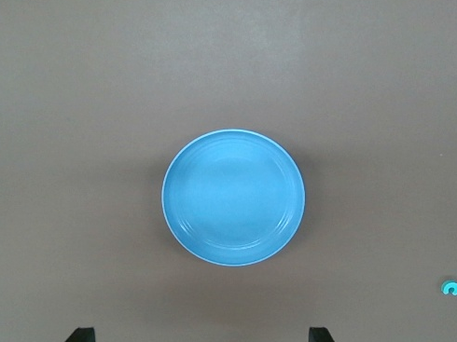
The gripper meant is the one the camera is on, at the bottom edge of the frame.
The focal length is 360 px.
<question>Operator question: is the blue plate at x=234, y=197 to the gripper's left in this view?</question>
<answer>no</answer>
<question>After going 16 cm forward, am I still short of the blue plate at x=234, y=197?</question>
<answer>yes</answer>
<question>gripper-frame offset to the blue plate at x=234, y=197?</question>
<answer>2.2 cm right, 3.3 cm up, 36.0 cm forward</answer>
